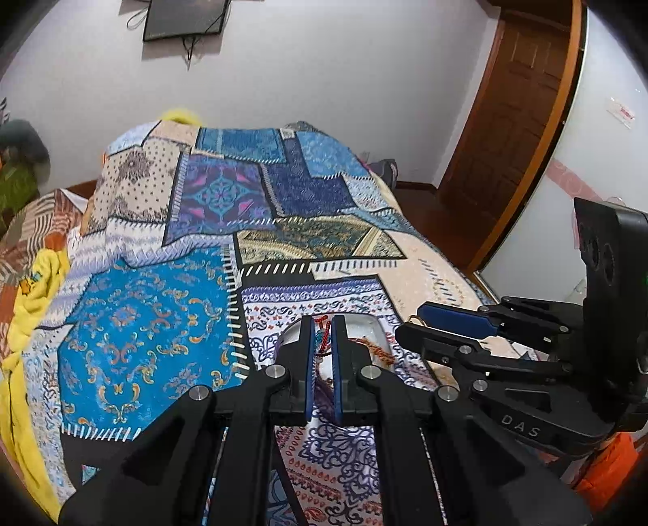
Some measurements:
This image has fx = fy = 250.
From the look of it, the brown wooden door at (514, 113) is 114.8 cm from the camera.
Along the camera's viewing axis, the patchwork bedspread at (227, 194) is 45.4 cm out.
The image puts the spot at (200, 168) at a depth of 47.0 cm.
